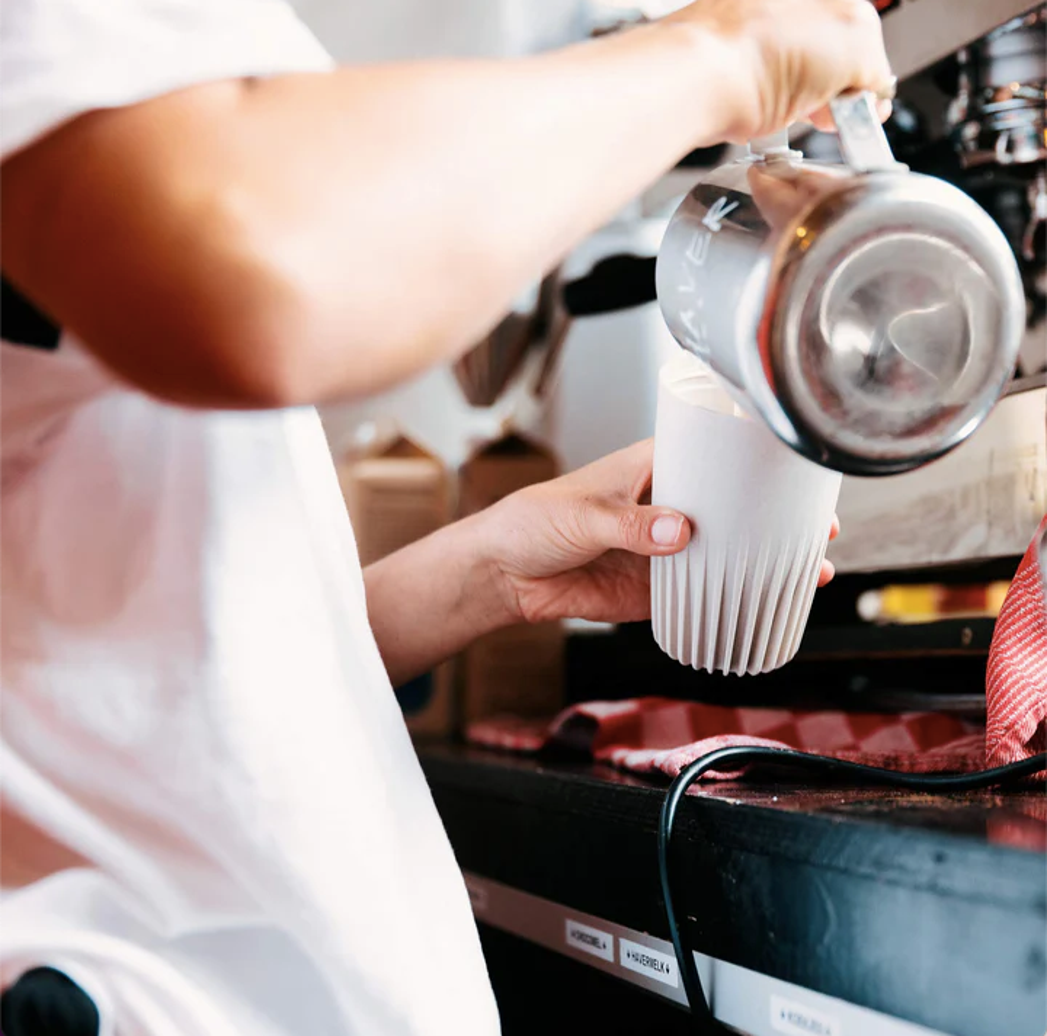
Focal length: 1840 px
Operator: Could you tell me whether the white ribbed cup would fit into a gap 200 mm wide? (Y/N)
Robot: Y.
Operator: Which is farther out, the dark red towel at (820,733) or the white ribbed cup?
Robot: The dark red towel.
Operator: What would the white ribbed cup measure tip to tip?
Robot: Approx. 126 mm.
